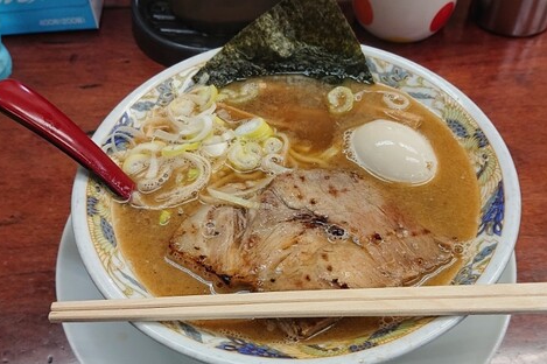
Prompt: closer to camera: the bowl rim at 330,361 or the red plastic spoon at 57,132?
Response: The bowl rim

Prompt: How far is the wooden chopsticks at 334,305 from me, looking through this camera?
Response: 35.4 centimeters

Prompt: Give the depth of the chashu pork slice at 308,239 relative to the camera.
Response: 38.8 centimeters

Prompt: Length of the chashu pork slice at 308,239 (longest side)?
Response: 12.5 centimeters

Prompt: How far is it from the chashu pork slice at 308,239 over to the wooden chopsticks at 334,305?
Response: 4.3 centimeters

